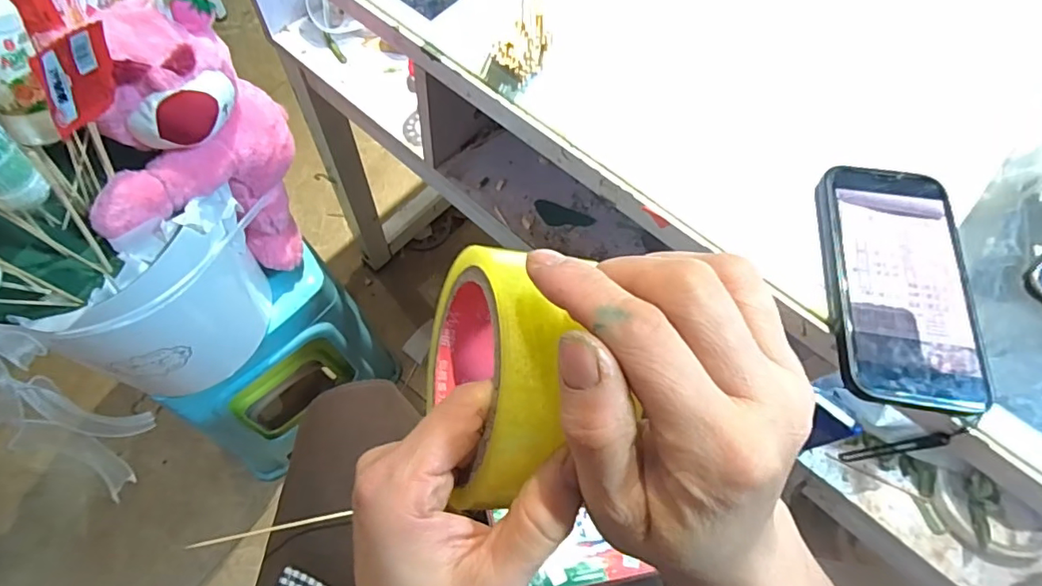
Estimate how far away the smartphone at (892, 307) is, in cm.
33.0
